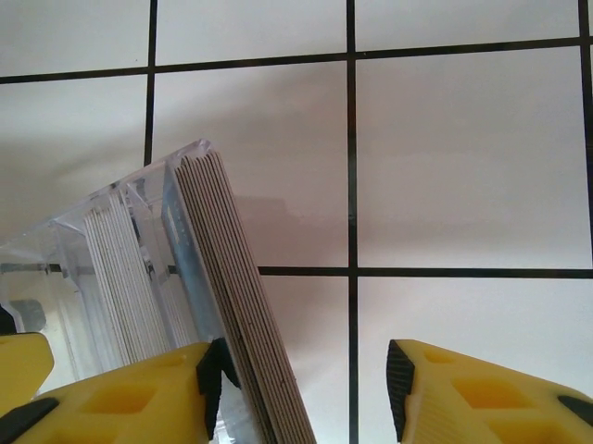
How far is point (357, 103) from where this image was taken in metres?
0.168

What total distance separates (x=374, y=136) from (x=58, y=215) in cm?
16.0

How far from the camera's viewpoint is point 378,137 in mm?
166

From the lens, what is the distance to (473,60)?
0.163m

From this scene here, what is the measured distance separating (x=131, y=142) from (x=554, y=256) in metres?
0.201

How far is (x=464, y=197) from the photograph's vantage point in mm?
159

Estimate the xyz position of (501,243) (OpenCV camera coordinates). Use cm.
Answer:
(8.8, 0.8, 15.5)

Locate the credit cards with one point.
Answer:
(236,314)

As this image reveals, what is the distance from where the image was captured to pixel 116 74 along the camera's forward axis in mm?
186

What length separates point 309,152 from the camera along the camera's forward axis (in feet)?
0.556

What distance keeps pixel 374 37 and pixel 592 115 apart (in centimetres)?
9.9

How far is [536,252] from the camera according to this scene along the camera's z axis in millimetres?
153

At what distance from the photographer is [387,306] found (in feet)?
0.525

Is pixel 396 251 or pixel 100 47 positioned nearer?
pixel 396 251

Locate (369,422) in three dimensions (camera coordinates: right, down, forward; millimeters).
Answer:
(32, 85, 157)

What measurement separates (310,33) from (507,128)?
0.326 feet

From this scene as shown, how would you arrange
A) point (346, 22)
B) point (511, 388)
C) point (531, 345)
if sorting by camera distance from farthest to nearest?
point (346, 22), point (531, 345), point (511, 388)

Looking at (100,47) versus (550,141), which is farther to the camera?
(100,47)
